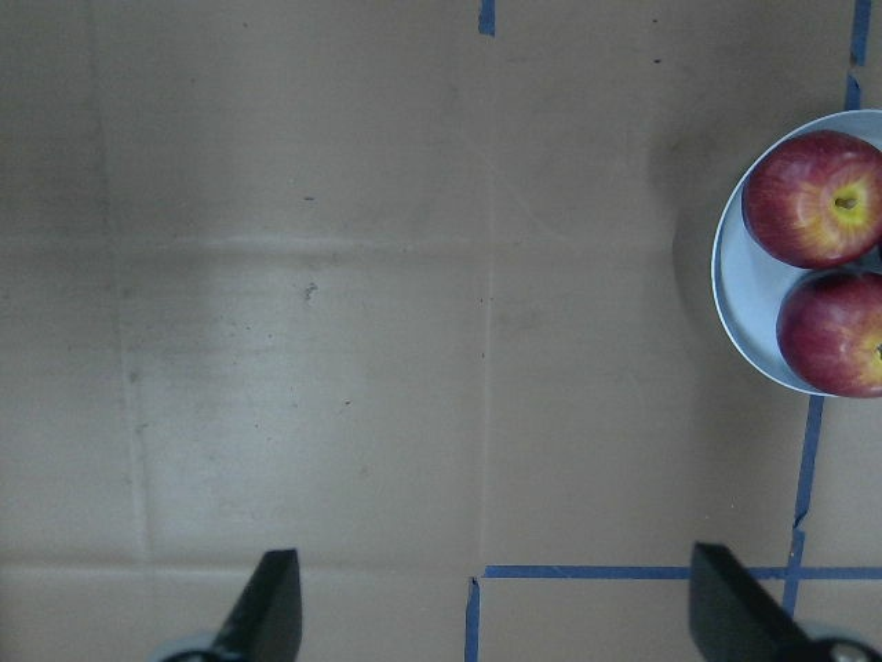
[request] left or right: gripper position relative to the apple at (813, 193) in the image?
[reply] Left
[request] Can you say whether the gripper must move left to come in line with the plate at (751, 282), which is not moving? Answer yes or no.
[reply] No
